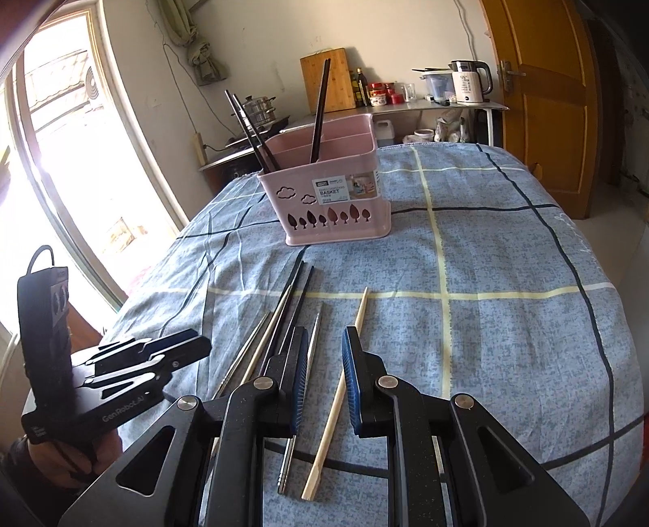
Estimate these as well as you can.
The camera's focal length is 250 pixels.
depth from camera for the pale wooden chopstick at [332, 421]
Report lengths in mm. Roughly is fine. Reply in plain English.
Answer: The range from the camera to the pale wooden chopstick at [332, 421] is 160 mm.
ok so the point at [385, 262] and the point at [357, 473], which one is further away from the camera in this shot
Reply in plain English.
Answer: Out of the point at [385, 262] and the point at [357, 473], the one further from the camera is the point at [385, 262].
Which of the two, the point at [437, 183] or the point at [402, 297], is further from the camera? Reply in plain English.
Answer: Of the point at [437, 183] and the point at [402, 297], the one farther from the camera is the point at [437, 183].
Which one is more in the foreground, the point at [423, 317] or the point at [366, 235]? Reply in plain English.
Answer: In the depth comparison of the point at [423, 317] and the point at [366, 235], the closer one is the point at [423, 317].
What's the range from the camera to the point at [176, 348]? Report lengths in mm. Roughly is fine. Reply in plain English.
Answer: The distance from the camera to the point at [176, 348] is 162 mm.
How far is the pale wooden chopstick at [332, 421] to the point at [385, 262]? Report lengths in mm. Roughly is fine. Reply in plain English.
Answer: The estimated distance from the point at [385, 262] to the pale wooden chopstick at [332, 421] is 173 mm.
